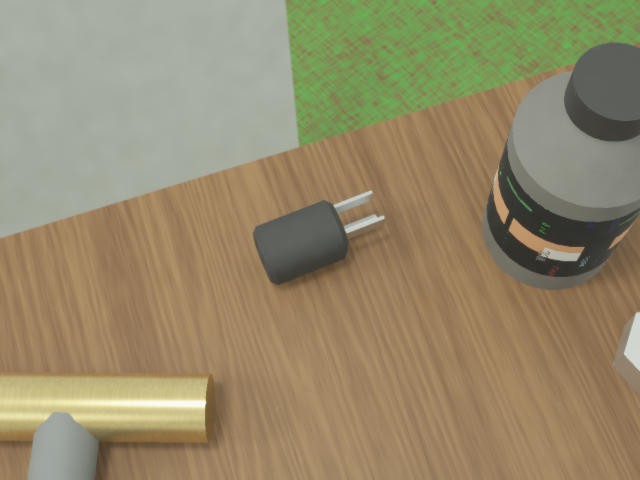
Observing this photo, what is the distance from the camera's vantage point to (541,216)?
330 mm

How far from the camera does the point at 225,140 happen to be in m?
0.889

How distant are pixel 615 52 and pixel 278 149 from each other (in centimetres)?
70.2

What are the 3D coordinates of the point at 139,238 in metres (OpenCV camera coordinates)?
(-0.080, -0.001, 0.398)

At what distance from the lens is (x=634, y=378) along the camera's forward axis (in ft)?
1.176

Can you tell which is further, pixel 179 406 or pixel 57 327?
pixel 57 327

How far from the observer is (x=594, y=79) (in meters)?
0.291

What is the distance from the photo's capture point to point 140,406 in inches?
13.41

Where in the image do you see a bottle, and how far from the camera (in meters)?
(569, 172), 0.307 meters

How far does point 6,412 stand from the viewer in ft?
1.122

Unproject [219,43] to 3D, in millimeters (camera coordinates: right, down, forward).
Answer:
(-85, -166, 761)

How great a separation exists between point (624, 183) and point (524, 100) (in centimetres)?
4.8

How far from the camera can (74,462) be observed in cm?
33.6

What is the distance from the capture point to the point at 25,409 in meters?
0.342

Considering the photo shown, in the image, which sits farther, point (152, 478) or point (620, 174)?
point (152, 478)

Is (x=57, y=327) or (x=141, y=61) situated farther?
(x=141, y=61)

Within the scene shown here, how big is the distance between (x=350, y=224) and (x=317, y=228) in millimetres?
24

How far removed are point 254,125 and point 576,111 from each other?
634 millimetres
